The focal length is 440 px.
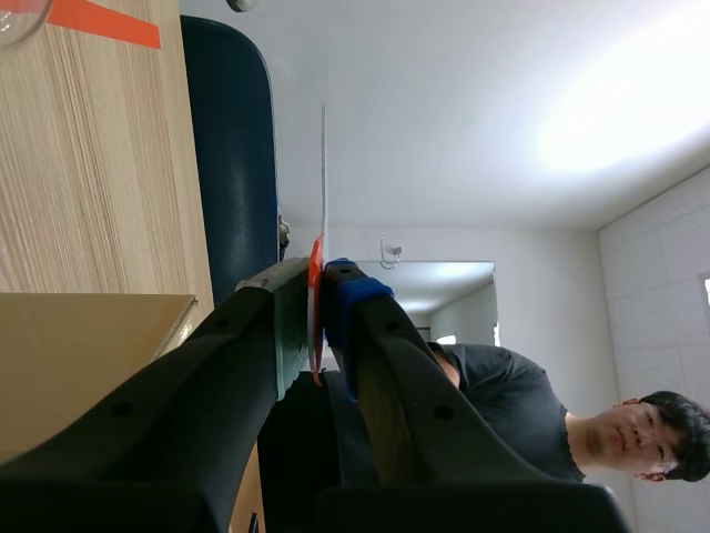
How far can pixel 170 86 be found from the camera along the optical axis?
1.397ft

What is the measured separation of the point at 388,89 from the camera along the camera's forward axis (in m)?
1.50

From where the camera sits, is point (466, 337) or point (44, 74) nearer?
point (44, 74)

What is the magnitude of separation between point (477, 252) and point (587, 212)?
2.188ft

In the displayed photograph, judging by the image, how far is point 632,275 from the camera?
2.44 meters

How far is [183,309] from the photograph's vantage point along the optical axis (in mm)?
198

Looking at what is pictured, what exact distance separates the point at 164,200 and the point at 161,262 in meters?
0.06

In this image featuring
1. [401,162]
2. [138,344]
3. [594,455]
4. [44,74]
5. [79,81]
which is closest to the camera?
[138,344]

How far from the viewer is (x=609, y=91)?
149.1 cm

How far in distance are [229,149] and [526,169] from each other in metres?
1.76

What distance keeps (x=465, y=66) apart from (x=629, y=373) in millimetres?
2057

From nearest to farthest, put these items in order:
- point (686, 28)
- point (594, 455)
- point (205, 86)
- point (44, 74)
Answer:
point (44, 74)
point (205, 86)
point (594, 455)
point (686, 28)

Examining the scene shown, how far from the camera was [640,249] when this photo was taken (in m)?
2.39

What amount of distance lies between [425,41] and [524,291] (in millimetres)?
1834

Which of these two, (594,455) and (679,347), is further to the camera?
(679,347)

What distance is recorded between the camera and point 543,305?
268.3 cm

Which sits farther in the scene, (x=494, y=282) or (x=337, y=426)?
(x=494, y=282)

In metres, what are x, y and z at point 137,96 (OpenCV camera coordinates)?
(-0.189, -0.140, 0.360)

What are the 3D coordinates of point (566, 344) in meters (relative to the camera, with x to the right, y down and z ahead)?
(1.242, 0.494, 2.636)

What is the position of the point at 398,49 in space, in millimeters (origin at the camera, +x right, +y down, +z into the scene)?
(110, -656, 1321)

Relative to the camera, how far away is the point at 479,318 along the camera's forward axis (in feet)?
9.49

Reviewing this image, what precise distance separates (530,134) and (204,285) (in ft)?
5.25

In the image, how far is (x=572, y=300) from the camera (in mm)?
2682
